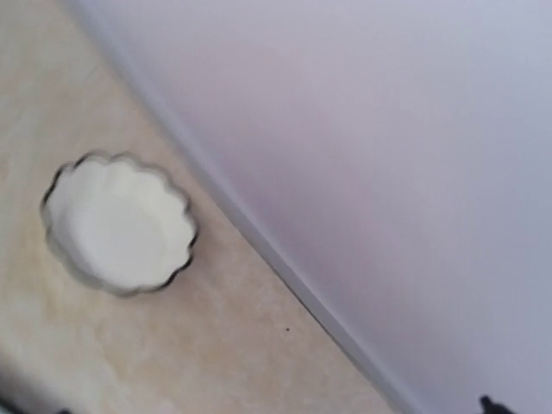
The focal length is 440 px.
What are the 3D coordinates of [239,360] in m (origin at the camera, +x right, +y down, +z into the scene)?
(-0.031, 0.146, 0.409)

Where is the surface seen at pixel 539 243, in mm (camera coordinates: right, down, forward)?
(244, 33, 363)

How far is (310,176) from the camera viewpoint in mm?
477

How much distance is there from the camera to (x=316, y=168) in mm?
470

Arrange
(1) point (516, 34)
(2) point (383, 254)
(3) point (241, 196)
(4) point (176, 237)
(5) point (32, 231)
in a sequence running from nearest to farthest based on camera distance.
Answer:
(1) point (516, 34) < (5) point (32, 231) < (4) point (176, 237) < (2) point (383, 254) < (3) point (241, 196)

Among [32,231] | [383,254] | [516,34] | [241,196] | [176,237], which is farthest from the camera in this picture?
[241,196]

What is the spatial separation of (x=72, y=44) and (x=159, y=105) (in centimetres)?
14.1

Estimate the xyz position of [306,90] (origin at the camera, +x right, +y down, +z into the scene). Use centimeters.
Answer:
(3.6, -12.0, 44.4)

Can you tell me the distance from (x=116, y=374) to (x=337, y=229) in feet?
0.89

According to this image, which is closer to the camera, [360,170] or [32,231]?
[32,231]

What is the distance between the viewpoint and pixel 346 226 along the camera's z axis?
474 millimetres

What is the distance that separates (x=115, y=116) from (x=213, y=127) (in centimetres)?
11.9

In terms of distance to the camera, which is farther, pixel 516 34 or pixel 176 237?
pixel 176 237

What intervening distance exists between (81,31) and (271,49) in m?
0.28

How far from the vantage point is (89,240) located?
1.261 feet

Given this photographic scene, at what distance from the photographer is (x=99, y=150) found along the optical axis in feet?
1.49

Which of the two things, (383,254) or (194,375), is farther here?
(383,254)

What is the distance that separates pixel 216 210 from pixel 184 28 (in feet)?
0.73

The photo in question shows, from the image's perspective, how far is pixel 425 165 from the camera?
1.316ft

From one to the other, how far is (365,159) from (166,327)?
0.25m

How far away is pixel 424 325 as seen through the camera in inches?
18.14

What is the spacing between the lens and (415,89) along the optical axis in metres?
0.38

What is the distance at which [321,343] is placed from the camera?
18.62 inches
